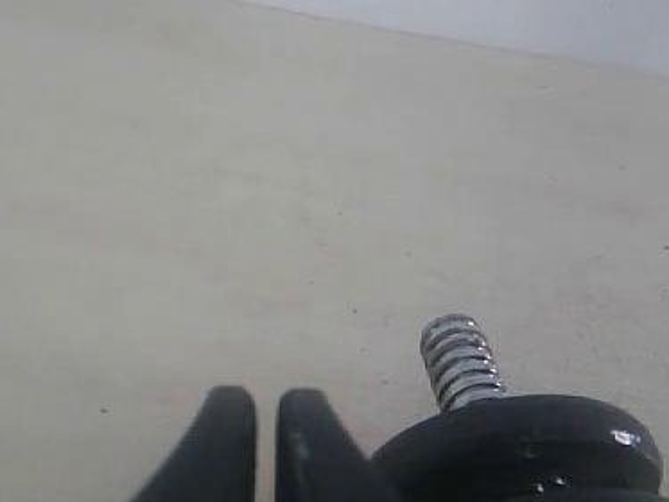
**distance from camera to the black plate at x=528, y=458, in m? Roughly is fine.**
~0.25 metres.

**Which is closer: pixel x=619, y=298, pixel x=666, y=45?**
Pixel x=619, y=298.

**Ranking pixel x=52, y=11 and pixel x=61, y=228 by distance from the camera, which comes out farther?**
Pixel x=52, y=11.

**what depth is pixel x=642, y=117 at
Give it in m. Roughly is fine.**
~0.62 metres.

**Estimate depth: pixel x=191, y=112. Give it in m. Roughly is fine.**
~0.50 metres.

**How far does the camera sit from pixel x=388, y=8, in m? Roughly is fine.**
~0.62 metres.

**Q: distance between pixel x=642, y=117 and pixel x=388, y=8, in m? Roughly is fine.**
~0.19 metres.

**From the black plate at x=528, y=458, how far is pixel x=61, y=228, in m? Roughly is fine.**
~0.24 metres.

